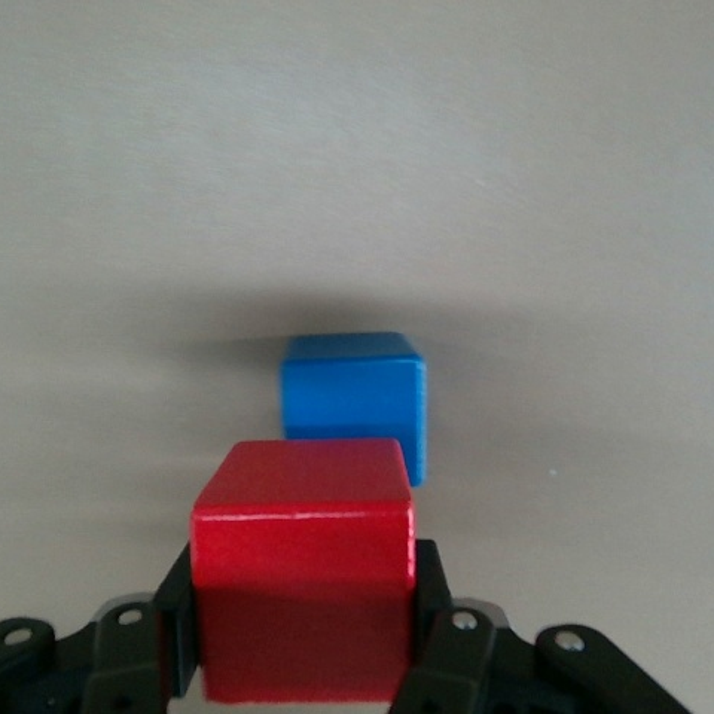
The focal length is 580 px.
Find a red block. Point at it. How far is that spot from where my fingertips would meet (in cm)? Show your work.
Where the fingertips would meet: pixel (316, 568), depth: about 16.4 cm
Red block: pixel (302, 524), depth: about 12.3 cm
Ahead = object depth - fingertip depth = 12.3 - 16.4 = -4.1 cm
Right of the fingertips: about 0.0 cm
Down from the fingertips: about -2.4 cm
Distance = sqrt(ahead^2 + right^2 + down^2) = sqrt((-4.1)^2 + 0.0^2 + (-2.4)^2) = 4.8 cm
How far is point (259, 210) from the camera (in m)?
0.229
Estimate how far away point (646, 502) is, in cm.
26.7
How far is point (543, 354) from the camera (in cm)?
24.9
